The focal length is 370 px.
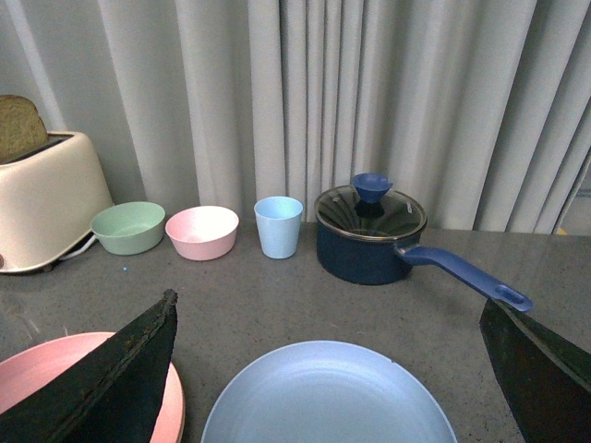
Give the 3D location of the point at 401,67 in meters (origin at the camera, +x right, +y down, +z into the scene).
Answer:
(0.166, -0.249, 0.576)

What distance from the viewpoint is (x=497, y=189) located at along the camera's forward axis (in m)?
0.645

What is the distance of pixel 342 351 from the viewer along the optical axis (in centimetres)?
40.5

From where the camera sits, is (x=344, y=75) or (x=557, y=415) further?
(x=344, y=75)

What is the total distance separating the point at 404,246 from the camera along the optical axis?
504 mm

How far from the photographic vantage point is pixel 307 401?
1.219 ft

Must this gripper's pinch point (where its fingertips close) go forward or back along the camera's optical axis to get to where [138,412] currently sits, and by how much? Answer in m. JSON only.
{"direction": "back", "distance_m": 0.021}

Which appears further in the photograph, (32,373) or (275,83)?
(275,83)

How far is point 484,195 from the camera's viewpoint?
2.203ft

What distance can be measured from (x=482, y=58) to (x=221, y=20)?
0.394m

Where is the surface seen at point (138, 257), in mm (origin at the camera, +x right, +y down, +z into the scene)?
(-253, 52, 592)

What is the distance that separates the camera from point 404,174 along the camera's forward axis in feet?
2.114

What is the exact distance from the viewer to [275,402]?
0.368 m

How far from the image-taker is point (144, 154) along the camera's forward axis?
64.1 centimetres

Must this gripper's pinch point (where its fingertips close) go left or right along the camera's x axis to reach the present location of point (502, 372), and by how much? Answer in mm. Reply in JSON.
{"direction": "right", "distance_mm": 44}

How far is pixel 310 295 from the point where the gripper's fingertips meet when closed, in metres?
0.426

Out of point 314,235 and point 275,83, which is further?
point 314,235

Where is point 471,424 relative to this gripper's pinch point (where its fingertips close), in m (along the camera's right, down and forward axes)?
(0.166, 0.174, 0.260)

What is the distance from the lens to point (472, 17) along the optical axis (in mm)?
532

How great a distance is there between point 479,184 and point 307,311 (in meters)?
0.386

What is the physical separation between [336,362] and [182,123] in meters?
0.479

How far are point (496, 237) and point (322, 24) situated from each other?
47.5cm

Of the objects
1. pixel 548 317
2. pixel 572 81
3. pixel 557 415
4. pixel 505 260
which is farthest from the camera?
pixel 505 260

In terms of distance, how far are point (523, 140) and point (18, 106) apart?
30.45 inches

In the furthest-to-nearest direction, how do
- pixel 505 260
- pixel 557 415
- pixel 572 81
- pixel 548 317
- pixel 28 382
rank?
pixel 505 260 > pixel 572 81 > pixel 548 317 > pixel 28 382 > pixel 557 415

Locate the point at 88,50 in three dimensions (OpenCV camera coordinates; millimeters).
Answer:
(-331, -281, 581)

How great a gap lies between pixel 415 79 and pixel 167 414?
21.78 inches
